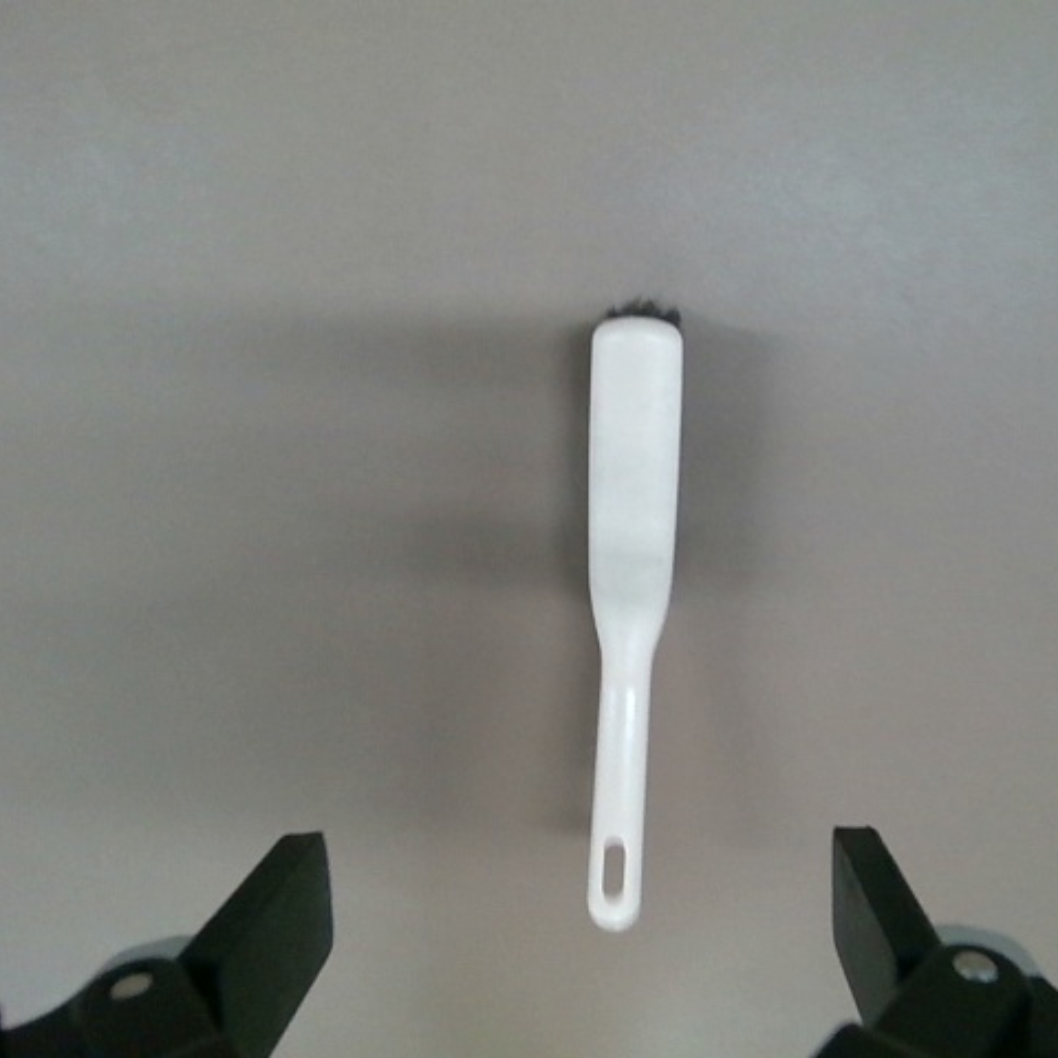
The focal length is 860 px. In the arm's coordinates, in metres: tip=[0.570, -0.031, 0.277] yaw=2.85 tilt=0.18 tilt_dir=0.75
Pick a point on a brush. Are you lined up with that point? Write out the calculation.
Brush: pixel (638, 508)
Spot straight below the gripper: (654, 528)
Error right in the image ≈ -0.007 m
Error up in the image ≈ 0.010 m
Image right, in the arm's axes = (cos(yaw), sin(yaw)) = (cos(2.85), sin(2.85)) = (-0.958, 0.287)
Image up, in the arm's axes = (-sin(yaw), cos(yaw)) = (-0.287, -0.958)
Move = error right × image right + error up × image up = -0.007 × (-0.958, 0.287) + 0.010 × (-0.287, -0.958) = (0.004, -0.012) m
New position = tip + move = (0.570, -0.031) + (0.004, -0.012) = (0.574, -0.043) m
Distance to move = √(0.004² + (-0.012)²) = 0.013 m
Lined up (within 0.02 m)? 0.013 < 0.02, so yes
